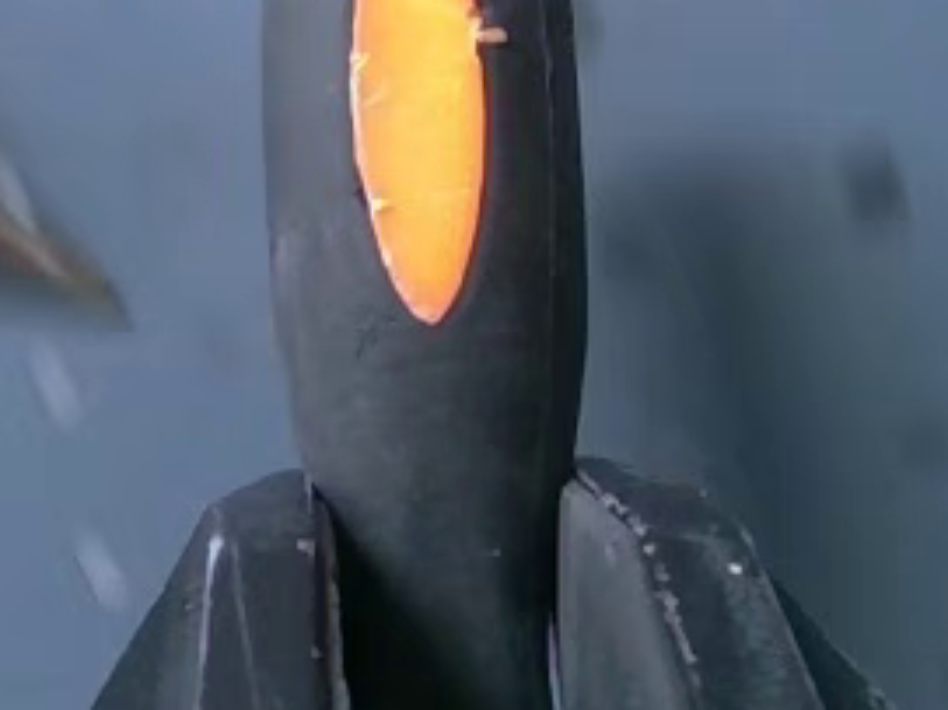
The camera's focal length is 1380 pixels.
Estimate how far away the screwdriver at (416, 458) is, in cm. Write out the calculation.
Physical size ≈ 1.8 cm
Edges: (302, 464), (571, 450)
Size in the image = √((571 - 302)² + (464 - 450)²) = 269 px
Depth = focal length × physical size / size in the image = 1380 × 1.8 / 269 = 9.2 cm
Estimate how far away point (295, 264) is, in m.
0.09
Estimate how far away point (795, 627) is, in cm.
7.6
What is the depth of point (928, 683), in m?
0.17
